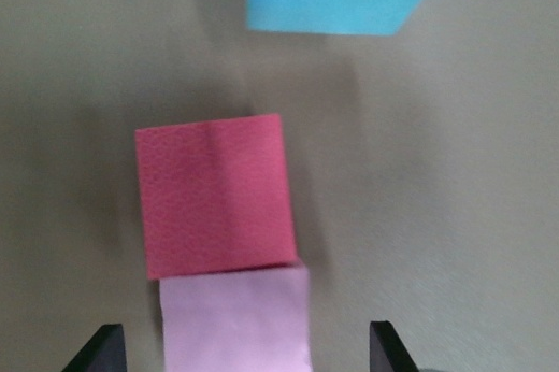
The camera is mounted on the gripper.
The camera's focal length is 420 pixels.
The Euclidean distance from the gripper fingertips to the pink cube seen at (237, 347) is 0.8 cm.
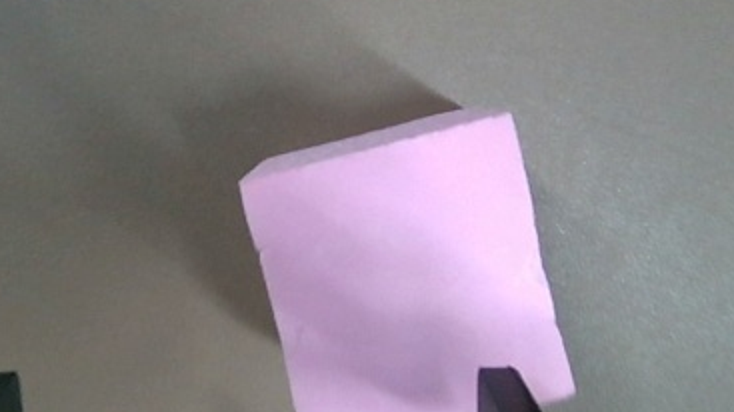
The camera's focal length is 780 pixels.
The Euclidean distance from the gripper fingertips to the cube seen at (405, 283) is 3.9 cm.
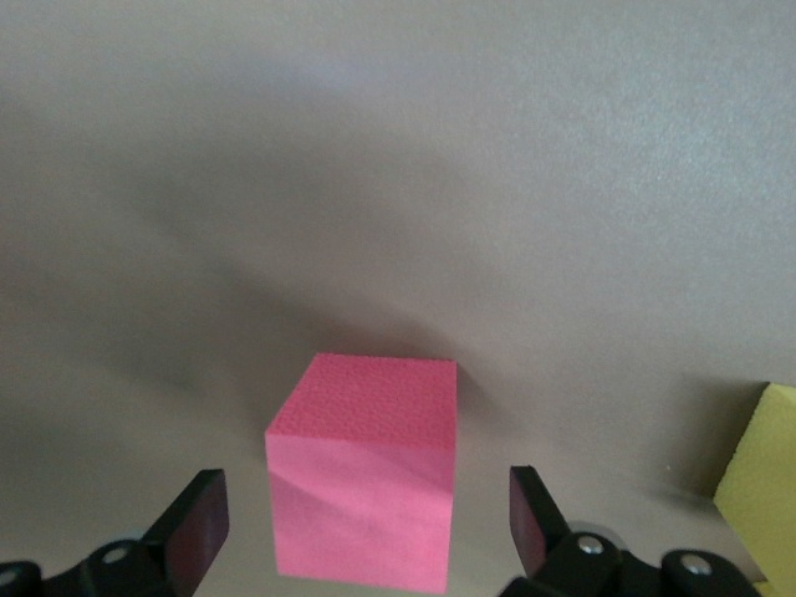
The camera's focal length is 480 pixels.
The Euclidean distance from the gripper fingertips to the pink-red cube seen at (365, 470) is 1.8 cm.
